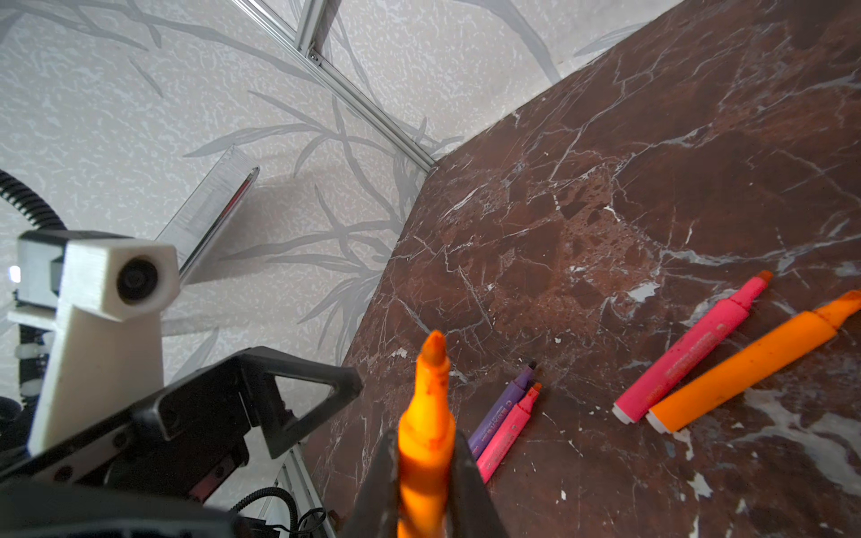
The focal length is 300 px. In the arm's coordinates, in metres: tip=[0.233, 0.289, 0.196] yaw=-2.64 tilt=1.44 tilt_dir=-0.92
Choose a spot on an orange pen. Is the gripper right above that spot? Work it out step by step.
Orange pen: pixel (426, 430)
Where the gripper would land: below the image
Error right in the image ≈ 0.021 m
Error up in the image ≈ -0.008 m (measured parallel to the ground, though from here the point appears above the landing spot)
Image right, in the arm's axes = (cos(yaw), sin(yaw)) = (cos(-2.64), sin(-2.64)) = (-0.877, -0.481)
Image up, in the arm's axes = (-sin(yaw), cos(yaw)) = (0.481, -0.877)
Move = error right * image right + error up * image up = 0.021 * (-0.877, -0.481) + (-0.008) * (0.481, -0.877) = (-0.022, -0.003) m
Target = tip + move = (0.233, 0.289) + (-0.022, -0.003) = (0.211, 0.286) m
Distance to move = sqrt((-0.022)^2 + (-0.003)^2) = 0.022 m
Lined up (within 0.02 m)? 0.022 >= 0.02, so no
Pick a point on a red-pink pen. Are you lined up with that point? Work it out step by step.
Red-pink pen: pixel (731, 310)
Where the gripper would land: below the image
Error right in the image ≈ 0.098 m
Error up in the image ≈ 0.088 m
Image right, in the arm's axes = (cos(yaw), sin(yaw)) = (cos(-2.64), sin(-2.64)) = (-0.877, -0.481)
Image up, in the arm's axes = (-sin(yaw), cos(yaw)) = (0.481, -0.877)
Move = error right * image right + error up * image up = 0.098 * (-0.877, -0.481) + 0.088 * (0.481, -0.877) = (-0.044, -0.124) m
Target = tip + move = (0.233, 0.289) + (-0.044, -0.124) = (0.189, 0.165) m
Distance to move = sqrt((-0.044)^2 + (-0.124)^2) = 0.132 m
Lined up (within 0.02 m)? 0.132 >= 0.02, so no
